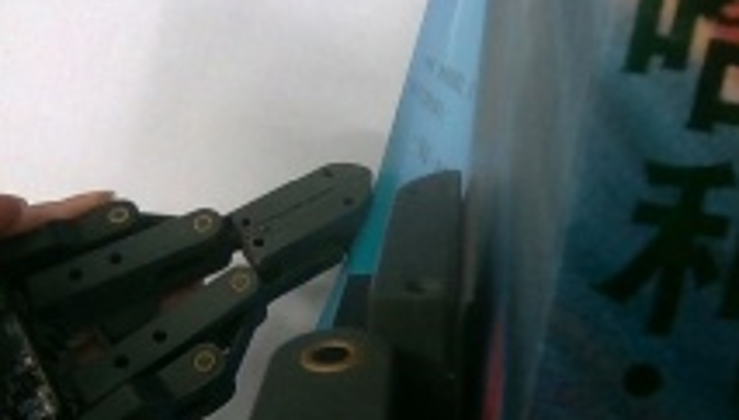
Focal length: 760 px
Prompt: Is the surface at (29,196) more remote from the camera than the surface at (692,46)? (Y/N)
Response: Y.

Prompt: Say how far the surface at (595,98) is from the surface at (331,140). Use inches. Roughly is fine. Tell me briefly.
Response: The distance is about 8 inches.

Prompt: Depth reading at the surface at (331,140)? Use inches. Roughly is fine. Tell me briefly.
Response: I'd say 10 inches.

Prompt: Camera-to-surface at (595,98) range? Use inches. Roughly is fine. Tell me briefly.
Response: Somewhere near 2 inches.

